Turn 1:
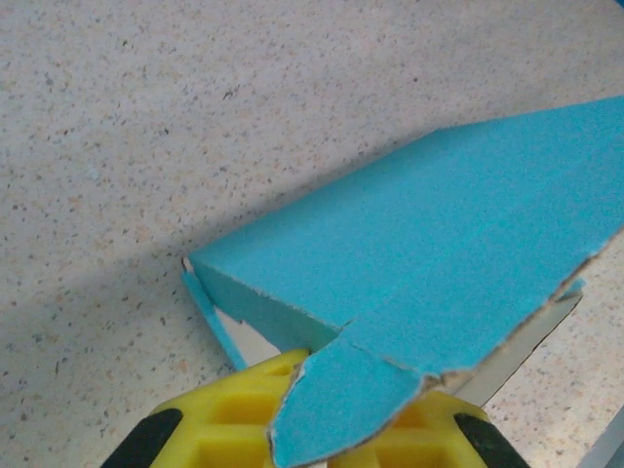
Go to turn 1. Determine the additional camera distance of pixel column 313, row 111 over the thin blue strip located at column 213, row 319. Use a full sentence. The depth of pixel column 313, row 111 exceeds that of the thin blue strip located at column 213, row 319 by 0.098 m.
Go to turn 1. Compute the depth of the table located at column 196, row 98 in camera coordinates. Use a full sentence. The table located at column 196, row 98 lies at roughly 0.252 m from the camera.
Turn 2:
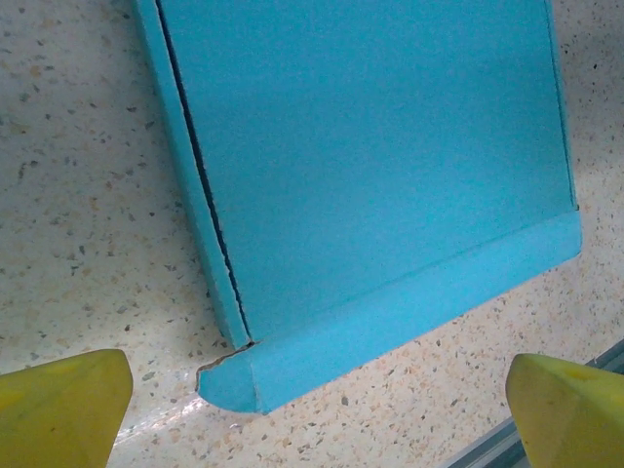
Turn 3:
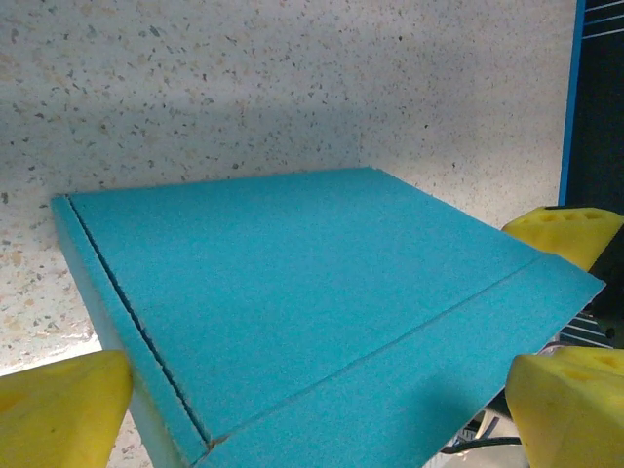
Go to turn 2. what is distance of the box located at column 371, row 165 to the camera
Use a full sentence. The box located at column 371, row 165 lies at roughly 0.152 m from the camera.
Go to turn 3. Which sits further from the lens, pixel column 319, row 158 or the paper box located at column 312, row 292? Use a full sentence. Looking at the paper box located at column 312, row 292 and pixel column 319, row 158, the one further back is pixel column 319, row 158.
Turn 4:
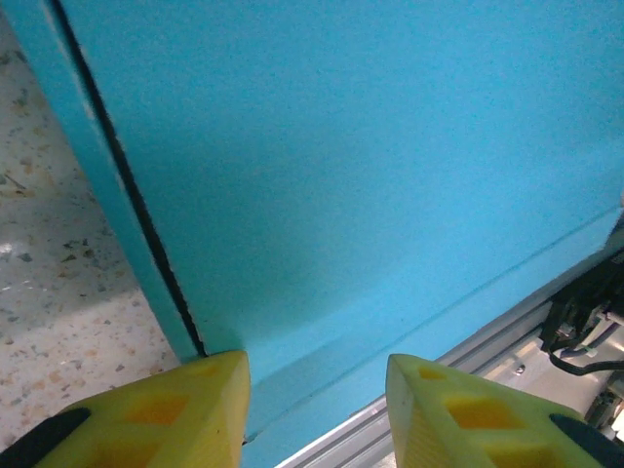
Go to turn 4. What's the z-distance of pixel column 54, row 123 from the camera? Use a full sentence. Pixel column 54, row 123 has a depth from the camera of 0.080 m.
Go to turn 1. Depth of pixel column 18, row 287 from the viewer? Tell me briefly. Pixel column 18, row 287 is at a depth of 0.179 m.
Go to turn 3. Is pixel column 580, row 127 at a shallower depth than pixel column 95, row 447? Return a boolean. False
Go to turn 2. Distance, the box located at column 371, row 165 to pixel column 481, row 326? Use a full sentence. The distance of the box located at column 371, row 165 from pixel column 481, row 326 is about 0.130 m.
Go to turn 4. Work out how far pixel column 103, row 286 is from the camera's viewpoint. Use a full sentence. Pixel column 103, row 286 appears at a camera distance of 0.102 m.
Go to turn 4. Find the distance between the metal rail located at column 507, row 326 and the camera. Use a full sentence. The distance from the camera to the metal rail located at column 507, row 326 is 0.281 m.
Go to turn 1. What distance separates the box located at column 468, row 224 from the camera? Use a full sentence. The distance between the camera and the box located at column 468, row 224 comes out to 0.100 m.
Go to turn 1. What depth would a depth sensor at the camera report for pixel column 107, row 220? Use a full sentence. Looking through the camera, pixel column 107, row 220 is about 0.204 m away.
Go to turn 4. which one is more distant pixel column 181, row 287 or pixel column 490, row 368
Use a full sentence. Between pixel column 181, row 287 and pixel column 490, row 368, the object deeper in the scene is pixel column 490, row 368.
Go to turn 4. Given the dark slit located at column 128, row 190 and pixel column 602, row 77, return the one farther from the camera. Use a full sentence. Ranking the dark slit located at column 128, row 190 and pixel column 602, row 77 by depth, the farther comes out as pixel column 602, row 77.
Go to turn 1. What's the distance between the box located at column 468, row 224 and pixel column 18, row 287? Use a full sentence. The distance of the box located at column 468, row 224 from pixel column 18, row 287 is about 0.200 m.
